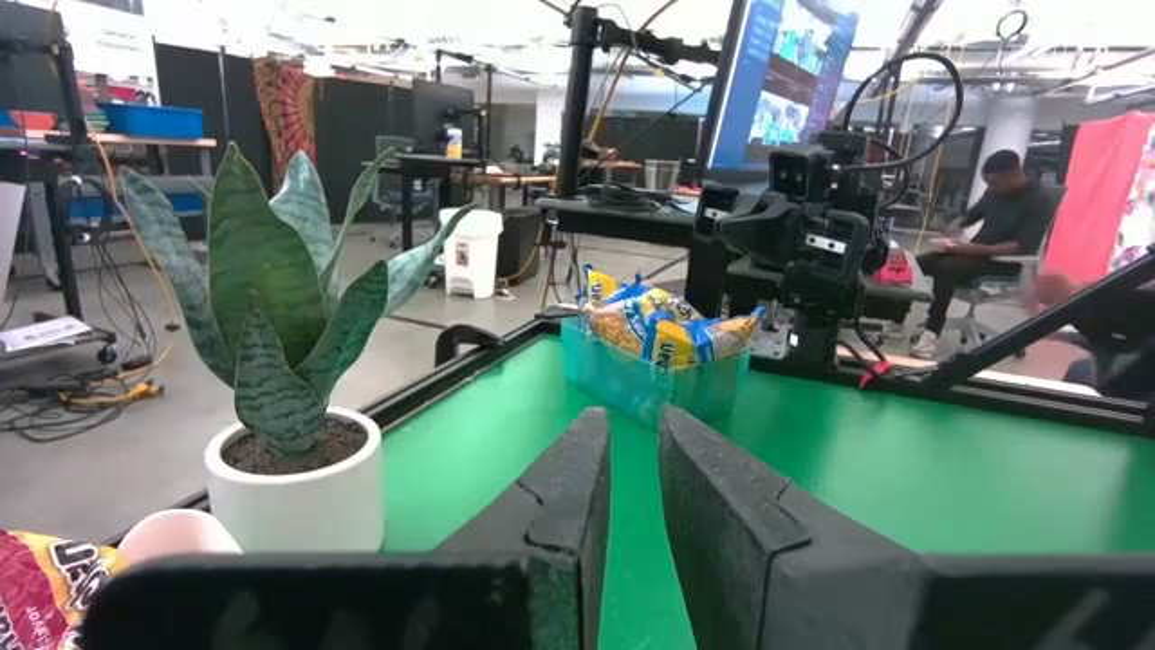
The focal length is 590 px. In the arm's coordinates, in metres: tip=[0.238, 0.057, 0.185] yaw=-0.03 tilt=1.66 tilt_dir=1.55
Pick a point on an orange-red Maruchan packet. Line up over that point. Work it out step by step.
Orange-red Maruchan packet: at (55, 569)
Spot straight below the gripper: below the image
Error right in the image ≈ -0.192 m
Error up in the image ≈ 0.077 m
Image right, in the arm's axes = (cos(yaw), sin(yaw)) = (cos(-0.03), sin(-0.03)) = (1.000, -0.030)
Image up, in the arm's axes = (-sin(yaw), cos(yaw)) = (0.030, 1.000)
Move = error right × image right + error up × image up = -0.192 × (1.000, -0.030) + 0.077 × (0.030, 1.000) = (-0.190, 0.083) m
Target = tip + move = (0.238, 0.057) + (-0.190, 0.083) = (0.048, 0.140) m
Length of the move = √((-0.190)² + 0.083²) = 0.207 m
Lined up already (within 0.02 m)? 0.207 ≥ 0.02, so no
